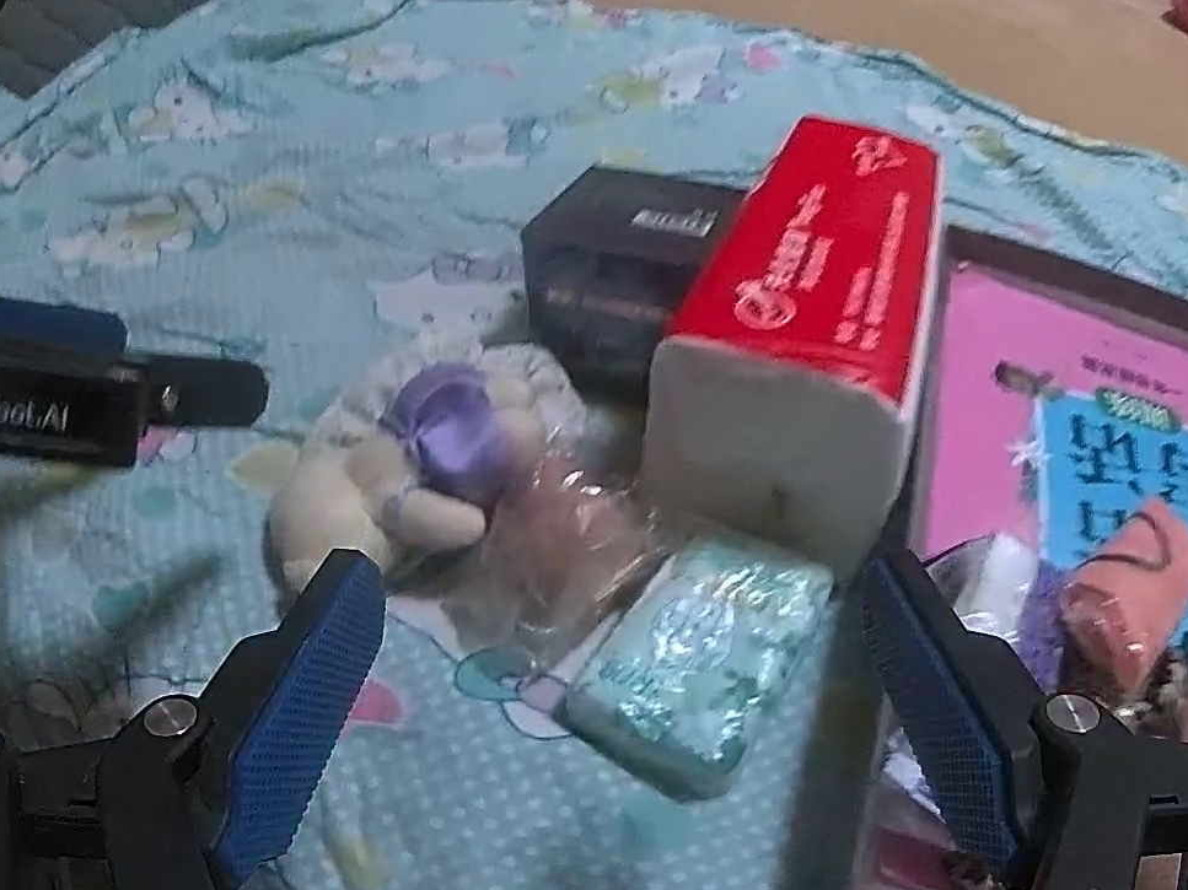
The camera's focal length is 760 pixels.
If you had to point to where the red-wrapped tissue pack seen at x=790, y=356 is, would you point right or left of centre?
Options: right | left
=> right
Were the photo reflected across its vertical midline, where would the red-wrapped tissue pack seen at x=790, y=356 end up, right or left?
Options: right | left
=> left
